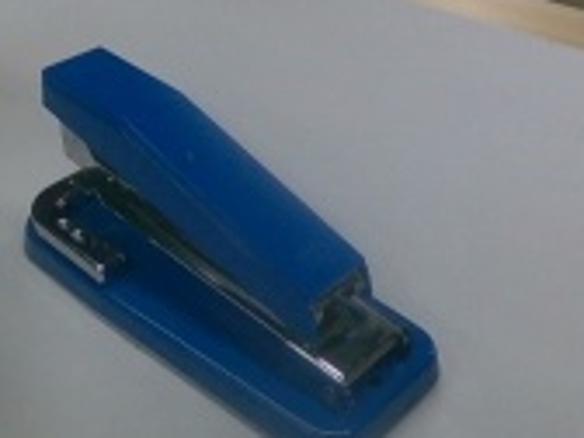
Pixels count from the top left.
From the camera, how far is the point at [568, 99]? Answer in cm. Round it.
About 33 centimeters.
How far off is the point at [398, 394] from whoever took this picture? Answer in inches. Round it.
Looks like 7 inches.
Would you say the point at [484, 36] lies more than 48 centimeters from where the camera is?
No
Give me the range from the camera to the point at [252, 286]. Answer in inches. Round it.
Looks like 7 inches.
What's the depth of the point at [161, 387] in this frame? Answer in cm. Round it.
It's 20 centimeters away.
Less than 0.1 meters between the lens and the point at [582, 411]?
No
